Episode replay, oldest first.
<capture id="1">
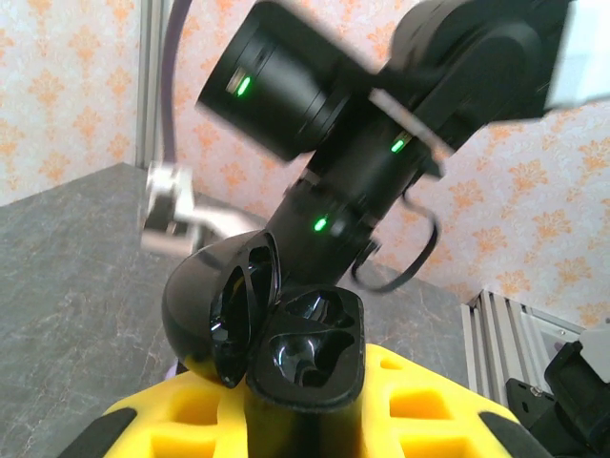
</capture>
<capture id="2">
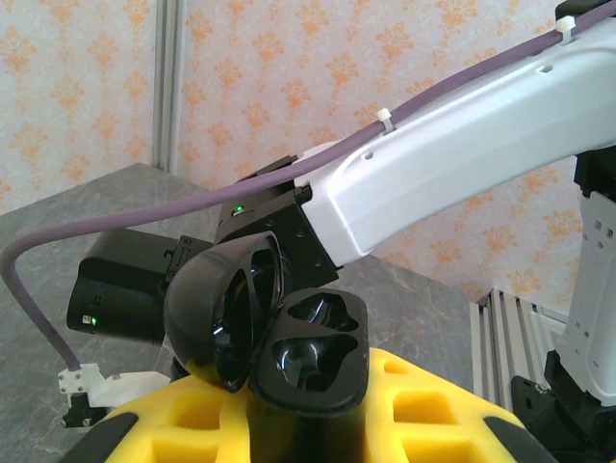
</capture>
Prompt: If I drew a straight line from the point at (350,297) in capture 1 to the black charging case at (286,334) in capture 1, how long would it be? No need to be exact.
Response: 23 millimetres

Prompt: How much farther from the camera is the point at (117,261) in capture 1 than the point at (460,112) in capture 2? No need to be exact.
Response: 323 millimetres

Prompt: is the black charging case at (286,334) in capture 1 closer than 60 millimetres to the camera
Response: no

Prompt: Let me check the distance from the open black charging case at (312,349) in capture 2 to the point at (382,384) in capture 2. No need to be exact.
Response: 14 millimetres

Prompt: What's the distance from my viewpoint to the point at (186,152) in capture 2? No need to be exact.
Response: 826 millimetres

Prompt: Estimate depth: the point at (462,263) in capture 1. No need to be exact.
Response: 686 millimetres

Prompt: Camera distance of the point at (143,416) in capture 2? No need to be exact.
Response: 61 millimetres

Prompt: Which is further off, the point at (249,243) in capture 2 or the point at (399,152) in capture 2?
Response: the point at (399,152) in capture 2

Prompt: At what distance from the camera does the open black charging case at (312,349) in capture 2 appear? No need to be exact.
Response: 74 millimetres

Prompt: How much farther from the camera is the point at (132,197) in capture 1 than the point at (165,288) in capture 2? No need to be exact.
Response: 428 millimetres

